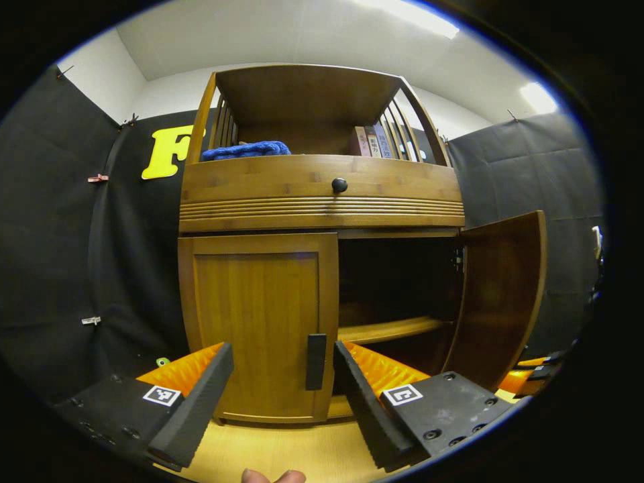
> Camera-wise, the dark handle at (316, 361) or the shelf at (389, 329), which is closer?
The dark handle is the nearer one.
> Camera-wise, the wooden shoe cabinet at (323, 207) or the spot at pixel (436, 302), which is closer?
The wooden shoe cabinet at (323, 207) is the nearer one.
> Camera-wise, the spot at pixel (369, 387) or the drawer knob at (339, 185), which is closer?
The spot at pixel (369, 387) is the nearer one.
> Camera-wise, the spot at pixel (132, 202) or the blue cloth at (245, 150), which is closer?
The blue cloth at (245, 150) is the nearer one.
